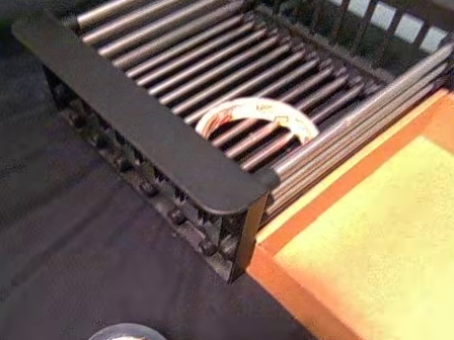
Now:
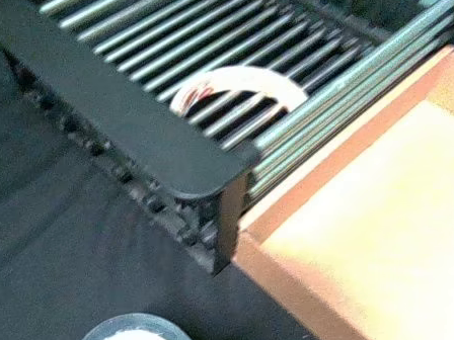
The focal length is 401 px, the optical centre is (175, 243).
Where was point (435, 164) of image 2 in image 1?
[428, 193]
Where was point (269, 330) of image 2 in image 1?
[277, 333]
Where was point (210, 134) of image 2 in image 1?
[230, 156]
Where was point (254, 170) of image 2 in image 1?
[273, 192]
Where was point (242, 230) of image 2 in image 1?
[258, 243]
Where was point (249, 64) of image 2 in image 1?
[265, 95]
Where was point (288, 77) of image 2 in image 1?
[299, 109]
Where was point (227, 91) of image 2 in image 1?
[245, 119]
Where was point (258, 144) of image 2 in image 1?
[277, 170]
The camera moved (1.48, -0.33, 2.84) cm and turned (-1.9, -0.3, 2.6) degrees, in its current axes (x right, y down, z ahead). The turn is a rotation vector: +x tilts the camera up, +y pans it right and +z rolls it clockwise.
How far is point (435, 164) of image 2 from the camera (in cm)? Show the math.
Same point in image 1: (428, 193)
Lens distortion: small
Corrected for the turn = (428, 193) rotated by (1.9, 0.3, -2.6) degrees = (429, 168)
Shift in x = 429 - 435 = -6 px, too small to triangulate
Depth ≈ 25.8 cm
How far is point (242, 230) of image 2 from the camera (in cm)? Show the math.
Same point in image 1: (258, 243)
Lens distortion: small
Corrected for the turn = (258, 243) rotated by (1.9, 0.3, -2.6) degrees = (260, 226)
Shift in x = 260 - 242 = 18 px
Pixels from centre = 260 - 175 = 85 px
Depth = (focal length * move right - pixels from centre * move ahead) / shift = (401 * 1.48 - 85 * 2.84) / 18 = (593.48 - 241.4) / 18 = 352.08 / 18 = 19.6 cm
